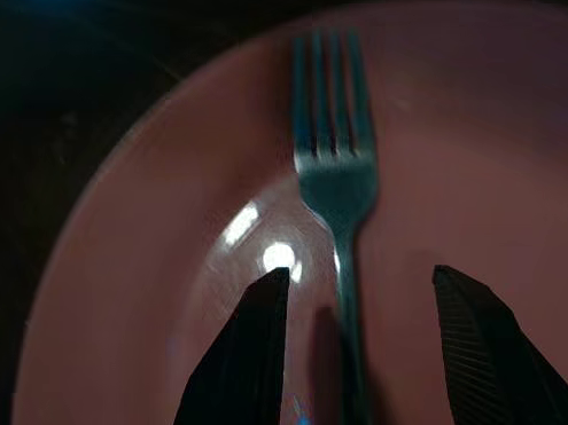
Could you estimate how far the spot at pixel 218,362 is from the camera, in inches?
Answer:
approx. 3.0 in
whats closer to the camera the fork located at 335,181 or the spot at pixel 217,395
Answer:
the spot at pixel 217,395
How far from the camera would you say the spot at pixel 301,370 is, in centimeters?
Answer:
approx. 11.6 cm
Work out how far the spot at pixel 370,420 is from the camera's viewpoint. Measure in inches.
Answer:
approx. 4.1 in
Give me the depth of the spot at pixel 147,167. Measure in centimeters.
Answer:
approx. 12.5 cm
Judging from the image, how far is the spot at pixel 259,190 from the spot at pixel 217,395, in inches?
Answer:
approx. 2.9 in
